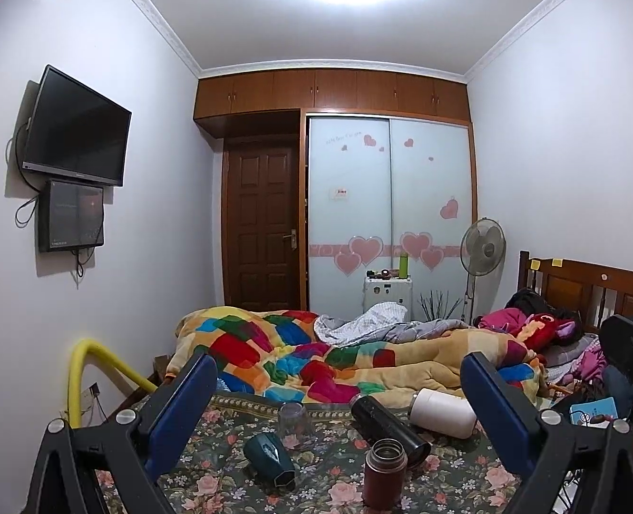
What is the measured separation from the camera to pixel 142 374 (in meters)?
1.501

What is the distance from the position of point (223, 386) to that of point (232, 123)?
8.076 feet

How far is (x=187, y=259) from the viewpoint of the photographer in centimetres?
236.8

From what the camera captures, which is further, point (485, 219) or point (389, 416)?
point (485, 219)

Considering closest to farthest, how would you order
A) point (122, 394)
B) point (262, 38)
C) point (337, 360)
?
point (337, 360) < point (122, 394) < point (262, 38)

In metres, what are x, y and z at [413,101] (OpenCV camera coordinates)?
(0.832, -1.405, 2.241)

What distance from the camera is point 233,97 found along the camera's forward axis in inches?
89.69

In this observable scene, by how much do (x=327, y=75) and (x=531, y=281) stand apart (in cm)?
230.3

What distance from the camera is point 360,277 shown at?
7.889 feet

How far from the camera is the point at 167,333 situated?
191.3 cm

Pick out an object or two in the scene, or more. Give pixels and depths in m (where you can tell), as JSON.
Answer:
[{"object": "dark green cup", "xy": [270, 454], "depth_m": 0.395}, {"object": "white bottle", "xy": [443, 413], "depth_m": 0.455}, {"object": "black flask", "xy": [389, 429], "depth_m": 0.444}, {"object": "clear glass", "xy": [297, 423]}]

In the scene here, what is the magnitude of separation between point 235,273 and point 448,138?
8.215 ft

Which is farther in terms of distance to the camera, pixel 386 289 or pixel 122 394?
pixel 386 289

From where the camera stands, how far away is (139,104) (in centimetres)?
142.9

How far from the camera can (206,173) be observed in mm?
2774

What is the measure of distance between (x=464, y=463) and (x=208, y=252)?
113.78 inches

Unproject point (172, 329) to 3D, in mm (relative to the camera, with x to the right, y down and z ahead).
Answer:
(-1120, 540, 2021)

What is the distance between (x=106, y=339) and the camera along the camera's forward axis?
120.8cm
